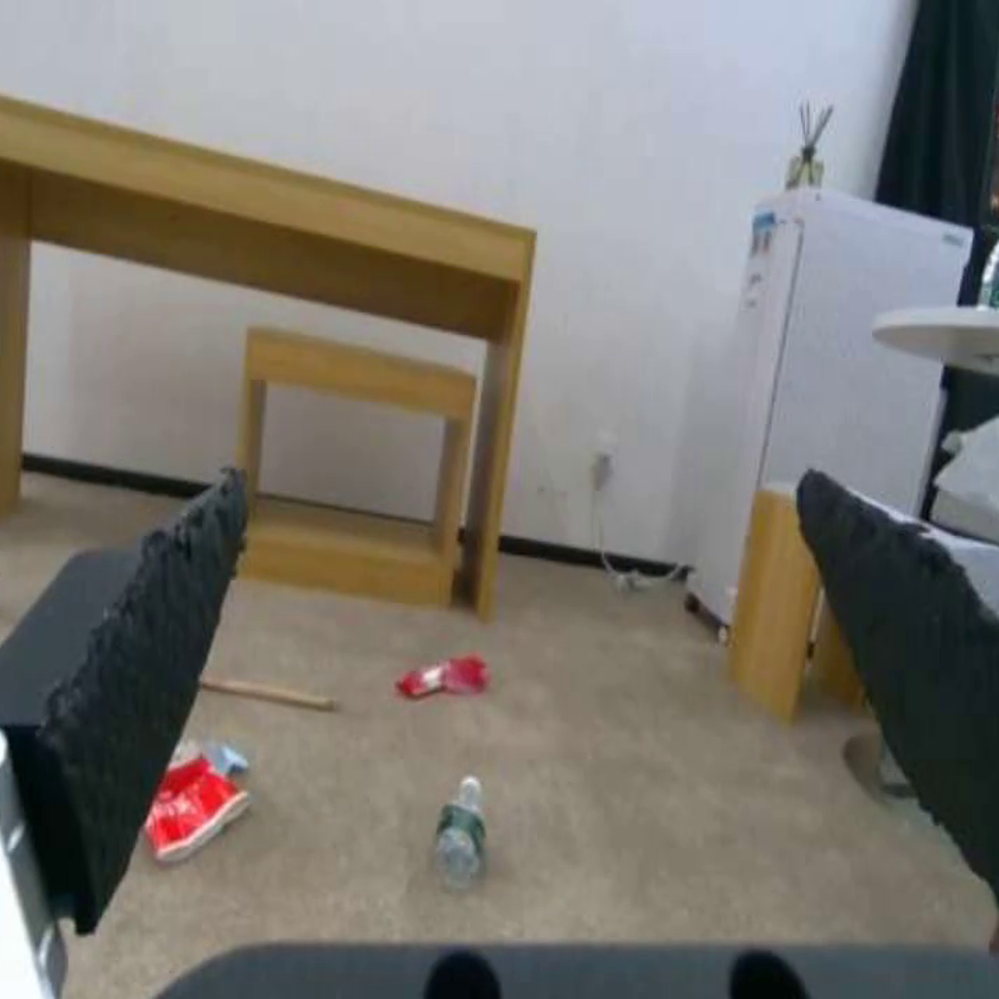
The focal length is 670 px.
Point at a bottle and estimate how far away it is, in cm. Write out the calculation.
Location: (459, 835)
Endpoints: (460, 782), (460, 882)
Apparent size = 882 - 782 = 100 px
True size ~ 13.8 cm
Distance = focal length * true size / apparent size = 670 * 13.8 / 100 = 92.5 cm
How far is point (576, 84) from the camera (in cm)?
220.9
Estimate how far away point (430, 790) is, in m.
1.05
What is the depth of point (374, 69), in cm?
210.2
